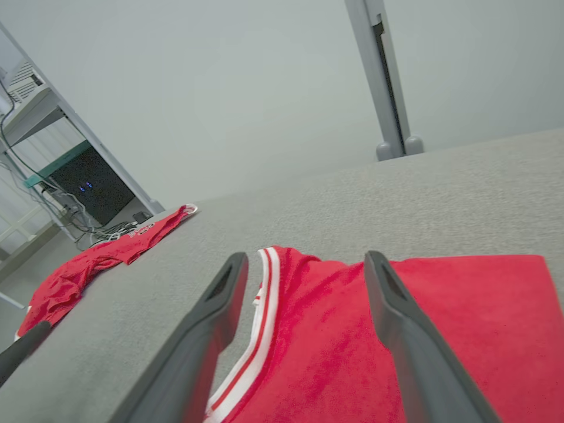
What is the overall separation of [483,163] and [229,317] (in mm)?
342

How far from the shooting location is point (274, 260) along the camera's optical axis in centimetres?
23.6

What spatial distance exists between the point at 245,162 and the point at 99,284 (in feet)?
1.752

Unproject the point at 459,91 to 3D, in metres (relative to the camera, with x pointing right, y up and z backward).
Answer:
(0.362, 0.246, -0.568)

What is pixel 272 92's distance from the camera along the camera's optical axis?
72.6cm

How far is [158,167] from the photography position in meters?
1.085

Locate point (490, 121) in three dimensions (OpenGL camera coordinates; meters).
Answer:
(0.439, 0.191, -0.583)

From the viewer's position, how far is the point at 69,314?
466mm

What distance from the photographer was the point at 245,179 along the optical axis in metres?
0.966

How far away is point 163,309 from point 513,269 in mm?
336

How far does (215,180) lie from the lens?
1024 mm

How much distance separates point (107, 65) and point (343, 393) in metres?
1.015

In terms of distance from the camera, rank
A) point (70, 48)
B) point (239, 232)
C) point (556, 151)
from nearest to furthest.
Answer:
point (556, 151), point (239, 232), point (70, 48)

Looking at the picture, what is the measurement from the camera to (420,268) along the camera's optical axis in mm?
199

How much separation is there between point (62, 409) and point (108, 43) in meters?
0.857

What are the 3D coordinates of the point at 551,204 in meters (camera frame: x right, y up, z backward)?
(0.223, 0.006, -0.224)

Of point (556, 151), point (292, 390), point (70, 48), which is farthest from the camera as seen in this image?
point (70, 48)

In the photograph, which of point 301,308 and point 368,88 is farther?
point 368,88

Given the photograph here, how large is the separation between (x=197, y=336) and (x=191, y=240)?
0.408 meters

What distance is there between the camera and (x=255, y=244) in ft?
1.174

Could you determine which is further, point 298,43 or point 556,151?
point 298,43

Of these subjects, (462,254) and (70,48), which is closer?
(462,254)

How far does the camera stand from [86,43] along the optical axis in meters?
0.816
